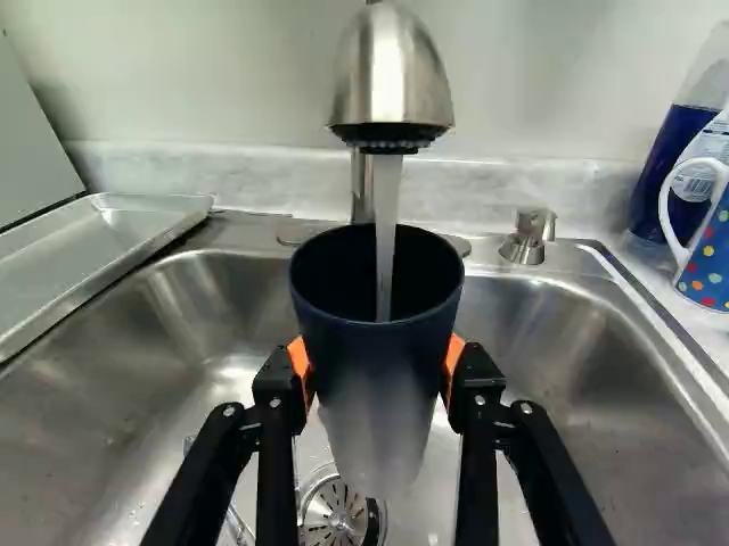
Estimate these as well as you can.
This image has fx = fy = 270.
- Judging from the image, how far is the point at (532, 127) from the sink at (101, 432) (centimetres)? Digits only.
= 62
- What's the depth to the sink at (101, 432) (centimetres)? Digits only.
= 28
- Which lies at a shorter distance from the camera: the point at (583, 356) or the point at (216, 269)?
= point at (583, 356)
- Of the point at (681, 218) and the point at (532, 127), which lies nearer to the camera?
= point at (681, 218)
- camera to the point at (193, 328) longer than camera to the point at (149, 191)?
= No
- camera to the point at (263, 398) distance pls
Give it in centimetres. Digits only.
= 12
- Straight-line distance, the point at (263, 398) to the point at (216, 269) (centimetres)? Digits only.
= 30
